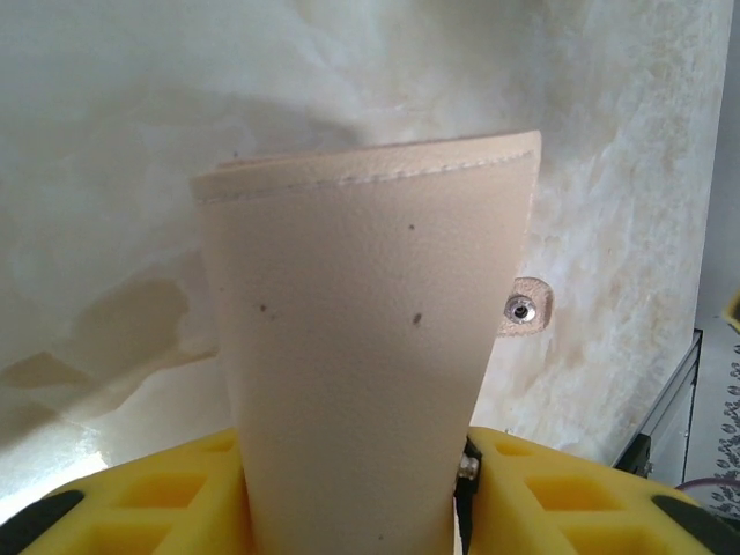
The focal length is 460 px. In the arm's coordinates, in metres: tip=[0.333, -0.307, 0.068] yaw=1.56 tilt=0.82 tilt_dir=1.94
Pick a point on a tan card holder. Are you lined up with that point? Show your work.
Tan card holder: pixel (359, 312)
Going straight down, the gripper lands at: (366, 447)
Gap right in the picture: about -0.023 m
Gap up in the picture: about 0.037 m
Picture right, in the arm's axes = (cos(yaw), sin(yaw)) = (cos(1.56), sin(1.56)) = (0.011, 1.000)
Picture up, in the arm's axes = (-sin(yaw), cos(yaw)) = (-1.000, 0.011)
Move = gap right * picture right + gap up * picture up = -0.023 * (0.011, 1.000) + 0.037 * (-1.000, 0.011) = (-0.037, -0.023) m
Target = tip + move = (0.333, -0.307) + (-0.037, -0.023) = (0.296, -0.330) m
Distance to move = sqrt((-0.037)^2 + (-0.023)^2) = 0.044 m
Lined up (within 0.02 m)? 0.044 >= 0.02, so no
